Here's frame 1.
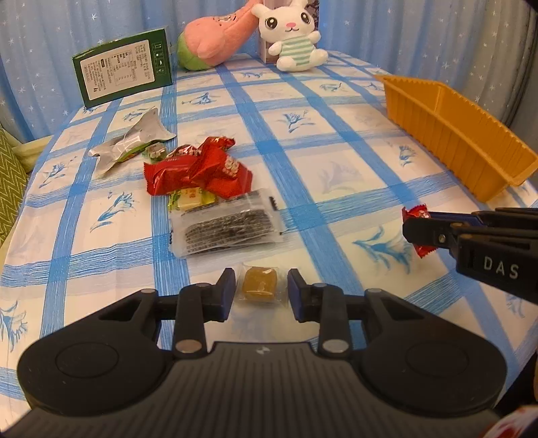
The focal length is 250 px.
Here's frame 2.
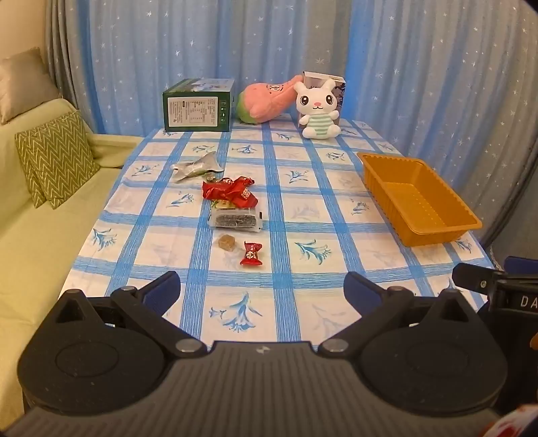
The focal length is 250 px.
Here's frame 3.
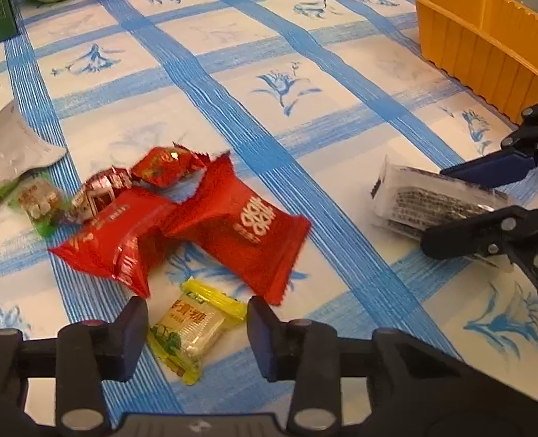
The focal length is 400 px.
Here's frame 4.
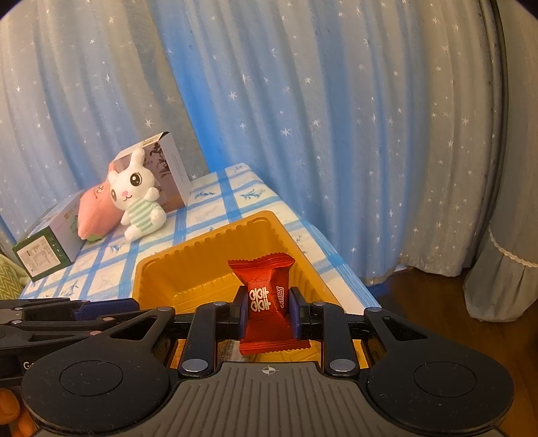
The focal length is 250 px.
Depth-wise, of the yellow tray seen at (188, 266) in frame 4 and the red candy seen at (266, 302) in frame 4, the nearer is the red candy.
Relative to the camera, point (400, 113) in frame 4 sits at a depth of 68.3 cm.
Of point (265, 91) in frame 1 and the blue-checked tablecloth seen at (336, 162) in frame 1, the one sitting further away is point (265, 91) in frame 1.
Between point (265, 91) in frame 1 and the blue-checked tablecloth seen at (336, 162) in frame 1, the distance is 21.5 cm.
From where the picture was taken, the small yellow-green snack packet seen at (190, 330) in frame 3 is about 15.0 cm away.
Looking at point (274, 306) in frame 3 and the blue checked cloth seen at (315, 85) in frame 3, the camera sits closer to point (274, 306) in frame 3.
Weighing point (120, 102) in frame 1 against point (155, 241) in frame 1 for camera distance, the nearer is point (155, 241) in frame 1.
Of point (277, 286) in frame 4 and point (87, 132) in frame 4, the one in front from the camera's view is point (277, 286) in frame 4.
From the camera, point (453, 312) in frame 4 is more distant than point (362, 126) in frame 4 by 16.7 cm.
